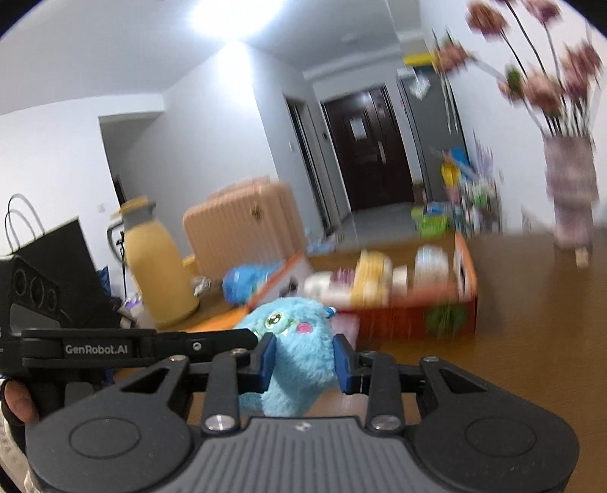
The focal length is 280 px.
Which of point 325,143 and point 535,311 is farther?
point 325,143

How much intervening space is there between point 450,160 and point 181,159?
10.055ft

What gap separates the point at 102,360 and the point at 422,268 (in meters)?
0.437

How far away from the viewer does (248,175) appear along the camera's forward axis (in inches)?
114.58

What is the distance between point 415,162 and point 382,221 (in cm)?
127.6

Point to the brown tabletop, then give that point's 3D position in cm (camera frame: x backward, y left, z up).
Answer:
[530,341], at (-25.3, -27.4, -8.1)

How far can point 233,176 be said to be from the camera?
9.768ft

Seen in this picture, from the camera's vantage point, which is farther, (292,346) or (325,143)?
(325,143)

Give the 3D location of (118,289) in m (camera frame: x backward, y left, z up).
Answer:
(-2.369, 1.850, -0.155)

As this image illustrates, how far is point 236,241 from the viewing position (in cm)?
69.8

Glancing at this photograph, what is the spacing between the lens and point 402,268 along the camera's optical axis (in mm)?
523

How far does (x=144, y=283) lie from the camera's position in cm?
60.0

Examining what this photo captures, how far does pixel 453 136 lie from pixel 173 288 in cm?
292.0

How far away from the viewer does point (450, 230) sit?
247.6 centimetres

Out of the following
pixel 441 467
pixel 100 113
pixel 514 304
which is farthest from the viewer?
pixel 100 113

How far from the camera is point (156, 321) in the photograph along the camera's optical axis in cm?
64.0

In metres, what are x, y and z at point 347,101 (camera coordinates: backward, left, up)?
(-4.048, -0.716, 2.885)

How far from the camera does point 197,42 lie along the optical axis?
6.613 ft
